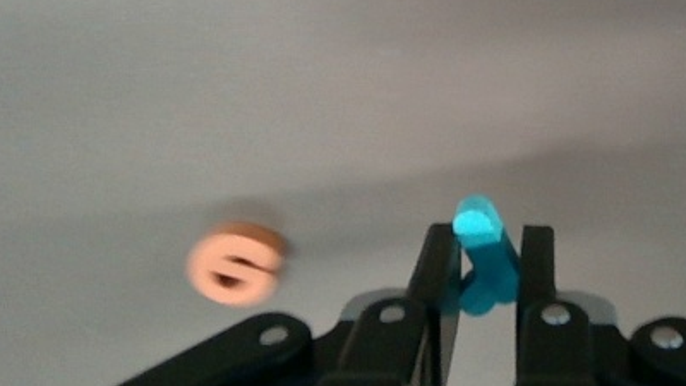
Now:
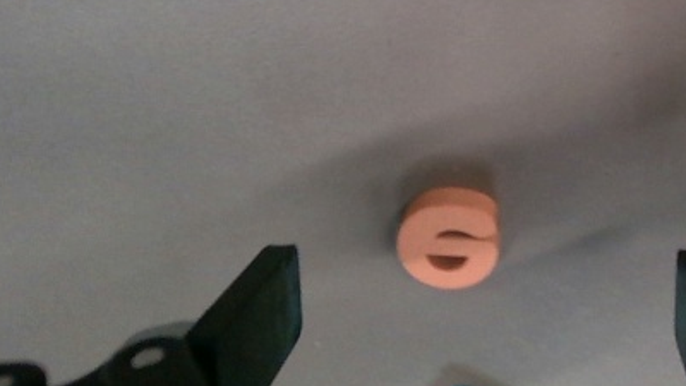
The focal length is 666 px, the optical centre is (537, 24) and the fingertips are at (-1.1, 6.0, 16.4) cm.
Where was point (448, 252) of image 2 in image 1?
[228, 273]
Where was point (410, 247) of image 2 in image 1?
[198, 262]
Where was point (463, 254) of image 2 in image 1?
[241, 277]
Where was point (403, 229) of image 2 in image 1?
[198, 246]
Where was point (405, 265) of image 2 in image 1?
[192, 276]
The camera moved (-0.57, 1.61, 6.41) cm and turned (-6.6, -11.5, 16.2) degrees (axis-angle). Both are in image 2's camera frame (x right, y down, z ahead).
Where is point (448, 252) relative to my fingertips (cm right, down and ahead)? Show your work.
Same point in image 1: (228, 273)
Lens distortion: small, but there's too little parallax to triangulate reliably
Estimated depth ~ 16.4 cm
Right of the camera = (x - centre x) * depth / focal length = (448 - 537) * 16.4 / 666 = -2.2 cm
Down from the camera = (y - centre y) * depth / focal length = (252 - 24) * 16.4 / 666 = 5.6 cm
Offset = (right, down, depth) - fingertips = (-2.2, 5.6, 16.4) - (-1.1, 6.0, 16.4) = (-1.1, -0.4, 0.0) cm
Would the fingertips close on that exact spot? yes
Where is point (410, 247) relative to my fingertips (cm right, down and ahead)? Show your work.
Same point in image 1: (198, 262)
Lens distortion: small, but there's too little parallax to triangulate reliably
Estimated depth ~ 16.4 cm
Right of the camera = (x - centre x) * depth / focal length = (410 - 537) * 16.4 / 666 = -3.1 cm
Down from the camera = (y - centre y) * depth / focal length = (247 - 24) * 16.4 / 666 = 5.5 cm
Offset = (right, down, depth) - fingertips = (-3.1, 5.5, 16.4) - (-1.1, 6.0, 16.4) = (-2.0, -0.5, 0.0) cm
Would the fingertips close on that exact spot? maybe
